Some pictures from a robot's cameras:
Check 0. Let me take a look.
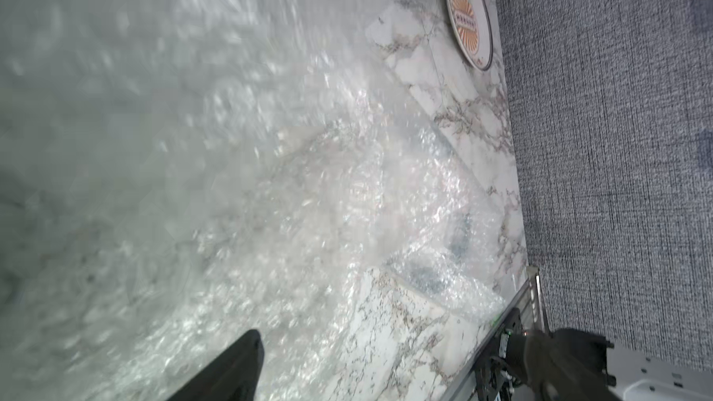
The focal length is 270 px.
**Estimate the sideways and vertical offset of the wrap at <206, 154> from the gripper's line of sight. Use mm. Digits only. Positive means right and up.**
[-108, 35]

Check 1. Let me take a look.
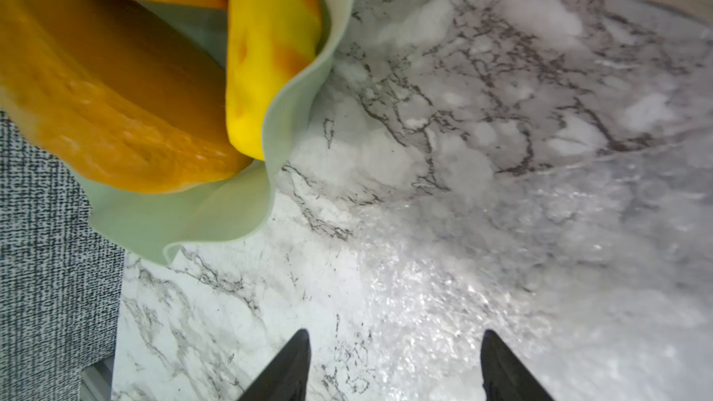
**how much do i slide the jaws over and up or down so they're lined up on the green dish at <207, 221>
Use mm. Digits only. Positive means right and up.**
[-78, 25]

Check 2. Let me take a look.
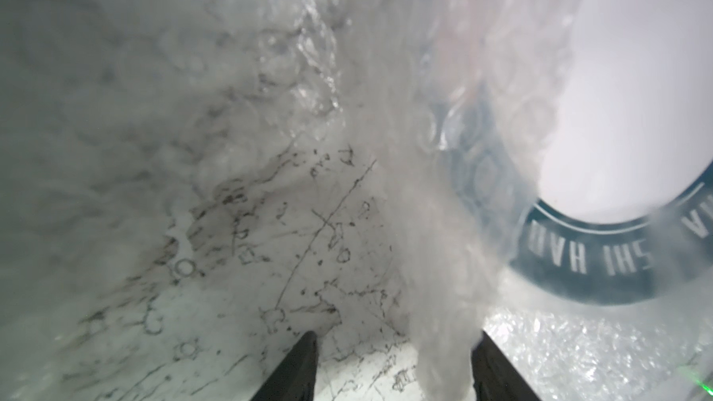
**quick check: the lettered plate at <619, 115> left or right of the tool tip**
right

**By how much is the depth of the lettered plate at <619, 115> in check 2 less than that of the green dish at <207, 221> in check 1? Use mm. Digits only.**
24

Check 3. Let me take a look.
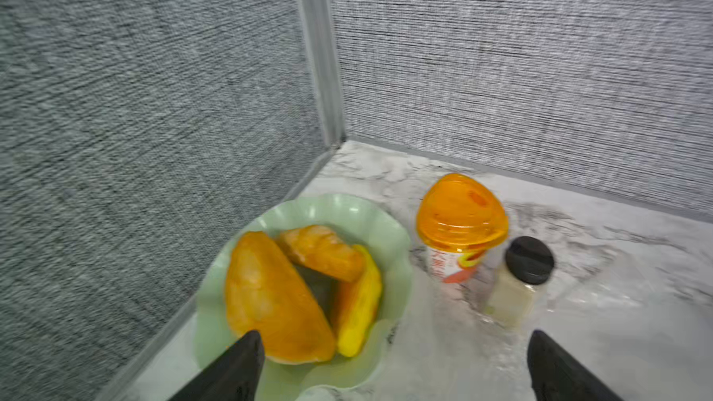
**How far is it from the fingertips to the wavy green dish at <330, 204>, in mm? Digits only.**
279

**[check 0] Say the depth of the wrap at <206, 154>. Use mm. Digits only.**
158

